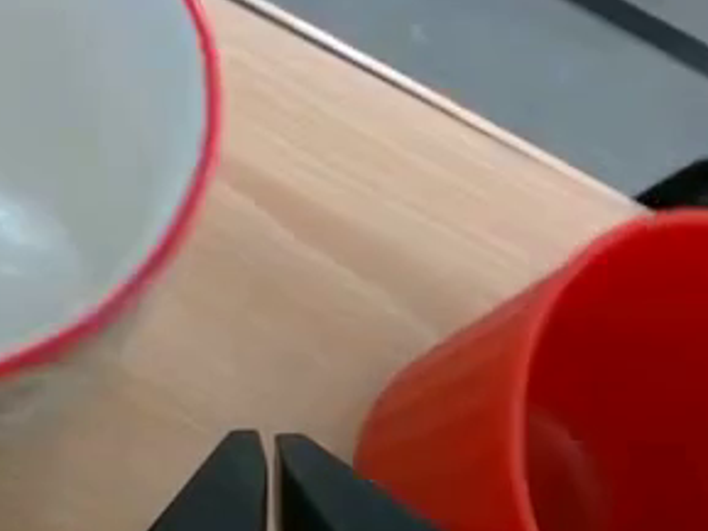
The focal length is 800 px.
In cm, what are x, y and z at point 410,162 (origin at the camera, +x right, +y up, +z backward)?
(1.5, 3.0, -24.5)

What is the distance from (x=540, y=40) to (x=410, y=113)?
1.569m

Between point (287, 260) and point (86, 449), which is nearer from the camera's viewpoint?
point (86, 449)

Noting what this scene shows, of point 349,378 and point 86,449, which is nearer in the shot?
point 86,449

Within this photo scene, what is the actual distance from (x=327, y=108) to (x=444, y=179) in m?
0.041

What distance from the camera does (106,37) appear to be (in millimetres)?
119

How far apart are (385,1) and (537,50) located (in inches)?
12.82

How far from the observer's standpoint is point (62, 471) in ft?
0.594

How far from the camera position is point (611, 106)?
1727mm

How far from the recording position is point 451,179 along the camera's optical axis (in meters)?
0.247

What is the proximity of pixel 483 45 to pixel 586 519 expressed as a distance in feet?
5.087

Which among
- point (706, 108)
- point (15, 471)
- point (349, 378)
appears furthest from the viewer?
point (706, 108)

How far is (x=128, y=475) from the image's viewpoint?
0.610 ft

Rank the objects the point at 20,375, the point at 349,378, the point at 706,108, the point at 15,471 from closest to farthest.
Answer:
the point at 20,375, the point at 15,471, the point at 349,378, the point at 706,108

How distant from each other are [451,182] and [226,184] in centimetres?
6.8

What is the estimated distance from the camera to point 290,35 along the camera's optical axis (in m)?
0.247

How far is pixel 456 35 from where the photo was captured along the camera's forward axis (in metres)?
1.659

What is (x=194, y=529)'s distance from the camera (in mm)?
72

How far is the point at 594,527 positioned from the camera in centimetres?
21.5

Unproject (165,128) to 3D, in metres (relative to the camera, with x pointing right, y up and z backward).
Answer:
(-0.028, 0.020, -0.115)

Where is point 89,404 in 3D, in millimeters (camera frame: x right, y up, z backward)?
(-66, -35, -189)

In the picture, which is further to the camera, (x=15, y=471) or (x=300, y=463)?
(x=15, y=471)

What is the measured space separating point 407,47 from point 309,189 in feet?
4.704
